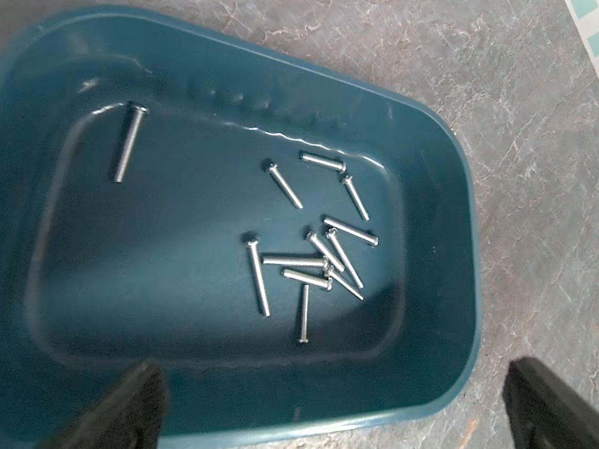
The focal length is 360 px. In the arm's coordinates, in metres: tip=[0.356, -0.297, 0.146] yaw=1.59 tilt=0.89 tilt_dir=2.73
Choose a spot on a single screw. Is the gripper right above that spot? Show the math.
Single screw: at (127, 142)
Spot straight below the gripper: (227, 341)
Offset right in the image ≈ -0.063 m
Offset up in the image ≈ 0.098 m
Image right, in the arm's axes = (cos(yaw), sin(yaw)) = (cos(1.59), sin(1.59)) = (-0.019, 1.000)
Image up, in the arm's axes = (-sin(yaw), cos(yaw)) = (-1.000, -0.019)
Move = offset right × image right + offset up × image up = -0.063 × (-0.019, 1.000) + 0.098 × (-1.000, -0.019) = (-0.097, -0.065) m
New position = tip + move = (0.356, -0.297) + (-0.097, -0.065) = (0.259, -0.362) m
Distance to move = √((-0.097)² + (-0.065)²) = 0.117 m
Lined up (within 0.02 m)? 0.117 ≥ 0.02, so no
